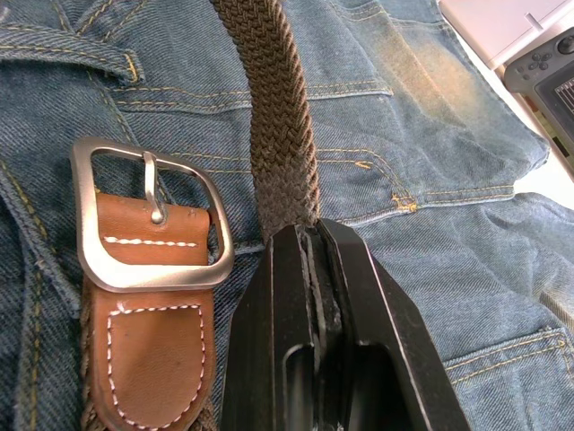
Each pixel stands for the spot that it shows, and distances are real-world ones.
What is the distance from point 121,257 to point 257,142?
64 mm

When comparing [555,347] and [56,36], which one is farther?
[555,347]

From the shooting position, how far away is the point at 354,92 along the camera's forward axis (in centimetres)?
23.2

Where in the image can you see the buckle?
(147, 221)

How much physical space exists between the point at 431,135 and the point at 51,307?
0.26m

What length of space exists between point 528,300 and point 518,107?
390 mm

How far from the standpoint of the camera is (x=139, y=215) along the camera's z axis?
0.09 metres

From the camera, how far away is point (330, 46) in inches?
9.62

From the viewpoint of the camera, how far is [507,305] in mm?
207

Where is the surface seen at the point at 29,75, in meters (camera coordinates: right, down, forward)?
(-0.078, -0.042, 0.107)

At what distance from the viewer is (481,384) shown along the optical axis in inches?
6.68

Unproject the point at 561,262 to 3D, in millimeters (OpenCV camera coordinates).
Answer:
(227, 39, 284)

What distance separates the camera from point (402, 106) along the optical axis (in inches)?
10.33

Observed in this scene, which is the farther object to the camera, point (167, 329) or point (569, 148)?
point (569, 148)

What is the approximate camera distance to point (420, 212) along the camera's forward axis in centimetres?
19.9

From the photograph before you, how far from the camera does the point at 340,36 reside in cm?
25.8

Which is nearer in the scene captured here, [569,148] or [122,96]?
[122,96]

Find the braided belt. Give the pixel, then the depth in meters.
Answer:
(277, 116), 0.121 meters

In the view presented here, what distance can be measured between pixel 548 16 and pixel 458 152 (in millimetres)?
334
